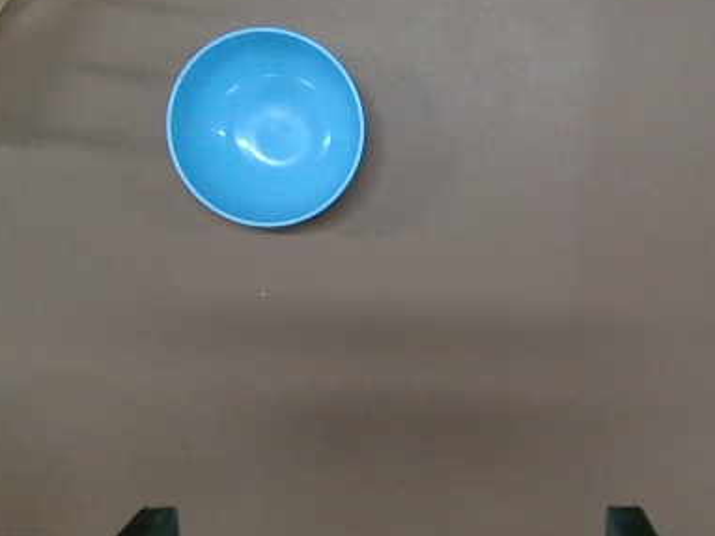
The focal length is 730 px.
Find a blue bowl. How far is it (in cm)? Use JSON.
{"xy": [264, 129], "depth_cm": 53.0}
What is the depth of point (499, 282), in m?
0.560
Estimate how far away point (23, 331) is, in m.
0.558
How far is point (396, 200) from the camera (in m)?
0.551
